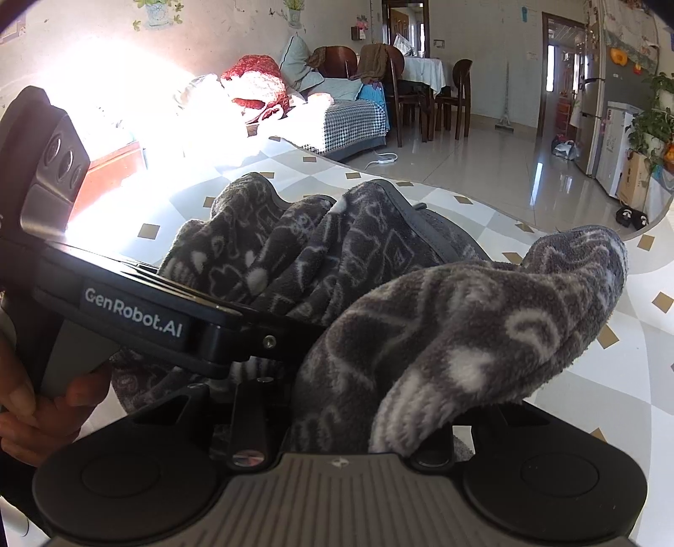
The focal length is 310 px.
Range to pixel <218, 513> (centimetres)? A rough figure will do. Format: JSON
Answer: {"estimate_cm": 4}
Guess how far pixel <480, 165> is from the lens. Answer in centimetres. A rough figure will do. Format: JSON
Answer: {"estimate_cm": 202}
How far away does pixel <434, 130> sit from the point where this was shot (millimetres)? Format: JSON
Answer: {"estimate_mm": 2380}
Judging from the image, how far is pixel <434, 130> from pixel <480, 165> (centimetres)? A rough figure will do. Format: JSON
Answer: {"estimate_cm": 63}
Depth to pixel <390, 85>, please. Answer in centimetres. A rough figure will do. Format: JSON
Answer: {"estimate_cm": 187}
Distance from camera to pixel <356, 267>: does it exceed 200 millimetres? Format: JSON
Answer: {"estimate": false}
